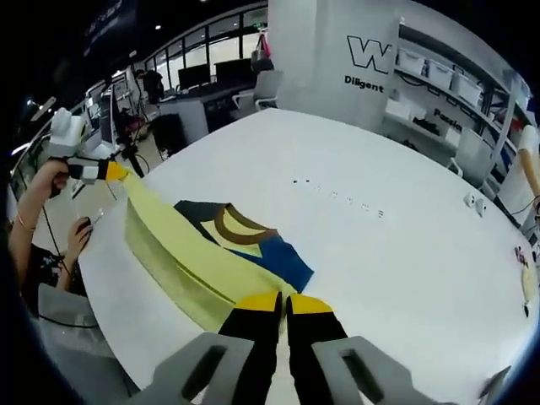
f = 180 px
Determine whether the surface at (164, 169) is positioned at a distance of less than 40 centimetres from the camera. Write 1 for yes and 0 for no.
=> 0
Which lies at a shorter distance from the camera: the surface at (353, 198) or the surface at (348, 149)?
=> surface at (353, 198)
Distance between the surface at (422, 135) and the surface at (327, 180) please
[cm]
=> 215.9
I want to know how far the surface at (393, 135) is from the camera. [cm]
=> 181.9
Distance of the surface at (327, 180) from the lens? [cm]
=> 46.0
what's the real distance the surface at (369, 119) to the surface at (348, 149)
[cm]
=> 200.1
